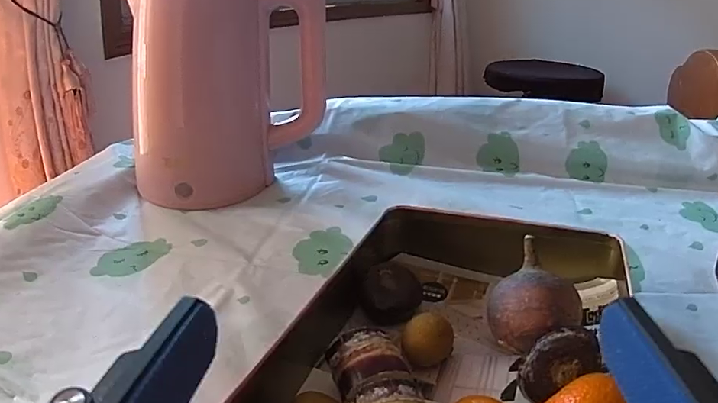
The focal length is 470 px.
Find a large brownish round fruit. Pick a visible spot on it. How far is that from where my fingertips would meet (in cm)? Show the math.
Where the fingertips would meet: at (405, 290), depth ≈ 13.1 cm
Large brownish round fruit: at (532, 302), depth ≈ 21.0 cm
Forward = object depth - fingertip depth = 21.0 - 13.1 = 7.9 cm
Right of the fingertips ≈ 6.0 cm
Down from the fingertips ≈ 2.9 cm
Total distance = sqrt(forward^2 + right^2 + down^2) = sqrt(7.9^2 + 6.0^2 + 2.9^2) = 10.3 cm
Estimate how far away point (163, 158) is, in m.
0.371
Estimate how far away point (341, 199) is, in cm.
40.8
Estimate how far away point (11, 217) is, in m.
0.288
